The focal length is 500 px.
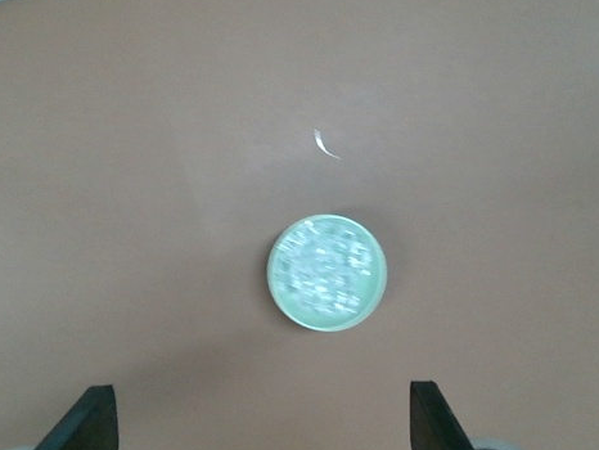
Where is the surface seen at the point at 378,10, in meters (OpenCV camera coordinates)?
(0.101, -0.273, 0.625)

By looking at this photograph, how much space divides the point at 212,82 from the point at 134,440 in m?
0.451

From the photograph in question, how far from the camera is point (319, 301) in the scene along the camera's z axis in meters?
0.598

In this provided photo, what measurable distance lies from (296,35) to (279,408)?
0.469 metres

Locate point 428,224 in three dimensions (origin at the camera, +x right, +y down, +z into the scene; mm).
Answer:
(166, -1, 641)

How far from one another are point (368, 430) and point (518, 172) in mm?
386

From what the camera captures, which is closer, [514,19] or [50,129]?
[50,129]

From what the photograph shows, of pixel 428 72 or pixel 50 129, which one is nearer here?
pixel 50 129

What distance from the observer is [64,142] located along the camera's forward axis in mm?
595

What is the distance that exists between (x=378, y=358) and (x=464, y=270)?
159 mm

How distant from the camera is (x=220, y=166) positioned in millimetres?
613

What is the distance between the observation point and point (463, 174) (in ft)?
2.109

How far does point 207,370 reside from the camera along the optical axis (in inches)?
24.43

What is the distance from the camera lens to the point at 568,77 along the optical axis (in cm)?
65.2

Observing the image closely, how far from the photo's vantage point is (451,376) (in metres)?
0.651

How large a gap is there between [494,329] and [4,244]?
62.3 cm

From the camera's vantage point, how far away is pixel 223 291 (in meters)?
0.619

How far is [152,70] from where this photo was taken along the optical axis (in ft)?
1.973

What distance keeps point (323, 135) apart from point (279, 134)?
0.055m

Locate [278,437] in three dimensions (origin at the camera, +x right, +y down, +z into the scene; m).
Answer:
(-0.027, 0.268, 0.632)
